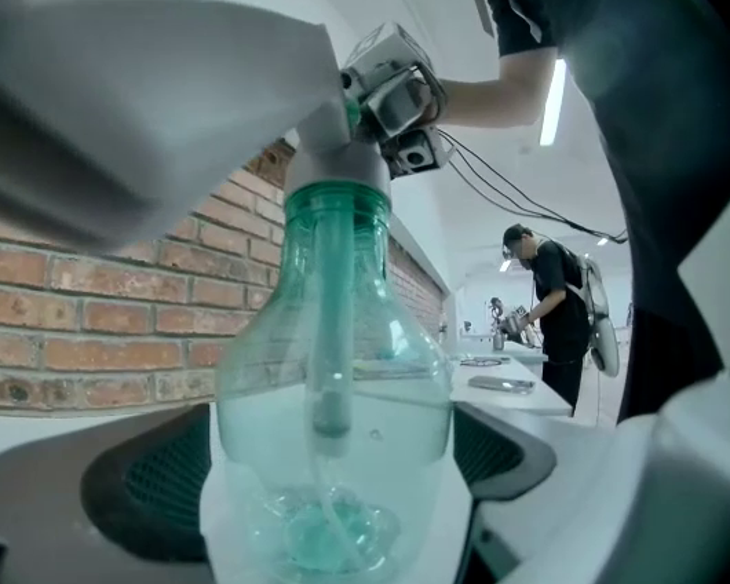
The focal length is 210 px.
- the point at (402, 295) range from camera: 136.8 cm
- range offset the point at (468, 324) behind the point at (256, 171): 370.5 cm
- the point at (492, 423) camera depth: 7.5 cm
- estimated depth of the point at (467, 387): 46.0 cm
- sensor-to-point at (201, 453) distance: 6.4 cm
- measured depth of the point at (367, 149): 10.5 cm
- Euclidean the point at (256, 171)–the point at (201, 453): 57.9 cm
